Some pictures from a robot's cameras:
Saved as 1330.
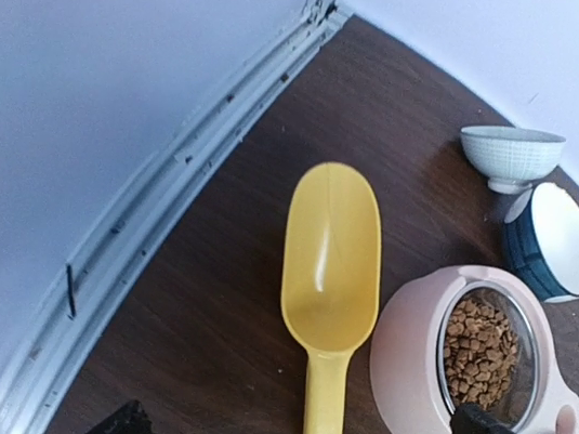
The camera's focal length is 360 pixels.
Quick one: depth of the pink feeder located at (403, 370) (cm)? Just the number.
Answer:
21.2
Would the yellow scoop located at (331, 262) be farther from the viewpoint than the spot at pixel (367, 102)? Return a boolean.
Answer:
false
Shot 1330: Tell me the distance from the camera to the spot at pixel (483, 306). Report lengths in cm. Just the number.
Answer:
25.3
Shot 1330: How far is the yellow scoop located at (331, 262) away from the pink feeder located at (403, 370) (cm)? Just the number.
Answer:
8.6
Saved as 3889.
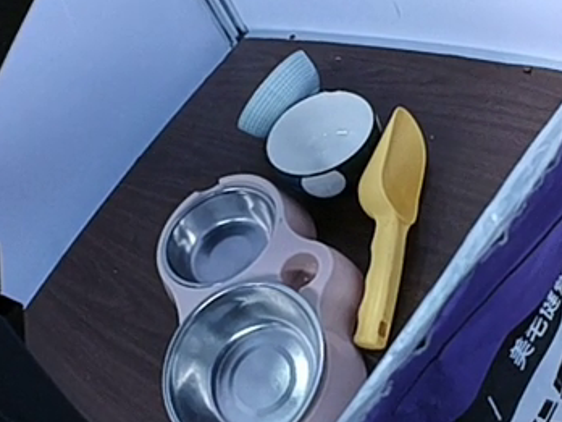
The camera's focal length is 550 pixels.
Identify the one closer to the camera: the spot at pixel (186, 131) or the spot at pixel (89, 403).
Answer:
spot at pixel (89, 403)
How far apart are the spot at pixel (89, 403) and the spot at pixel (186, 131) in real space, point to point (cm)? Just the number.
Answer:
37.5
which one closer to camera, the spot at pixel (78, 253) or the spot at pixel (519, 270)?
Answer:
spot at pixel (519, 270)
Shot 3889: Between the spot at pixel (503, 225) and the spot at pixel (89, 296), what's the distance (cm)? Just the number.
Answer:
58.2
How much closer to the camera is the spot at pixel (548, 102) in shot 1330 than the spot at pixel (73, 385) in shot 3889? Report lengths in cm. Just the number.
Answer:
14.4
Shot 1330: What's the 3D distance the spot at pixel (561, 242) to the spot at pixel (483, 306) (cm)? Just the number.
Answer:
11.1
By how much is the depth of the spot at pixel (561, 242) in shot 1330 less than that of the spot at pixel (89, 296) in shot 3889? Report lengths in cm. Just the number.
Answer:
33.7
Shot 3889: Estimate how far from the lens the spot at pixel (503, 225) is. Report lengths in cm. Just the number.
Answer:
10.0
